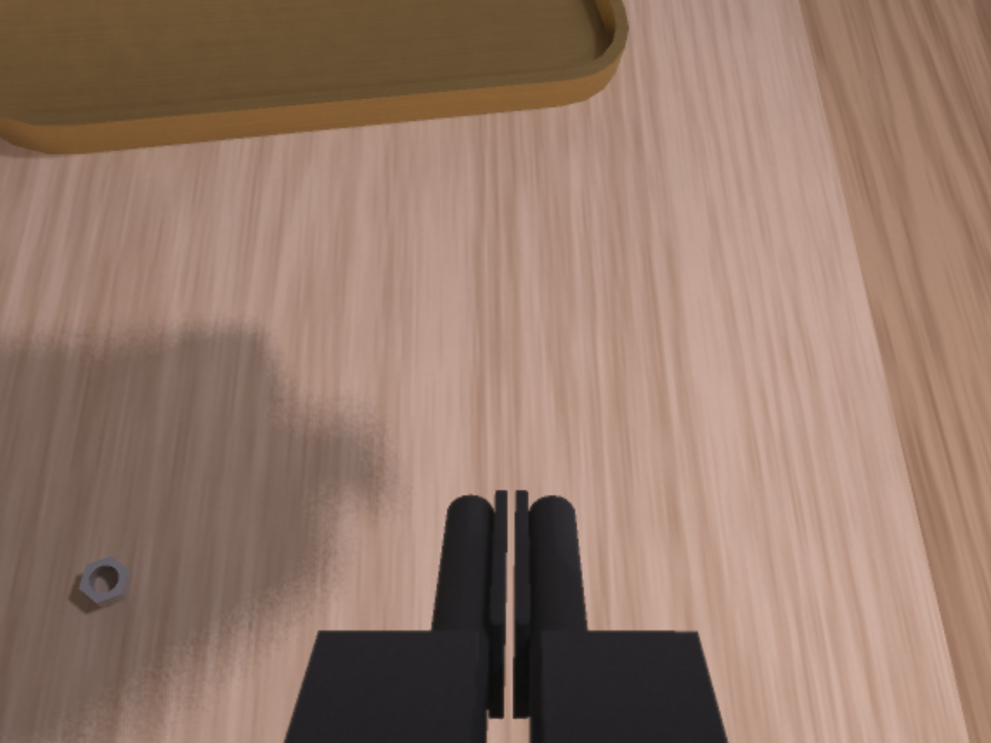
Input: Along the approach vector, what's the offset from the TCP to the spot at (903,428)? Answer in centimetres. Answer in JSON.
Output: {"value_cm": 13.3}
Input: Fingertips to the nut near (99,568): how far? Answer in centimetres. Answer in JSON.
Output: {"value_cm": 13.2}
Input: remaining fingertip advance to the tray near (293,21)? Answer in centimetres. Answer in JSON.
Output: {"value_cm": 20.7}
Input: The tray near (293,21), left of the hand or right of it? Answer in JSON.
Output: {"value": "left"}
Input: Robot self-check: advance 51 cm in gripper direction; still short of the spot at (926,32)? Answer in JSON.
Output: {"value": false}
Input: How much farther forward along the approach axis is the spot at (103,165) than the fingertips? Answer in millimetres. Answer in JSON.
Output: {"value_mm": 158}
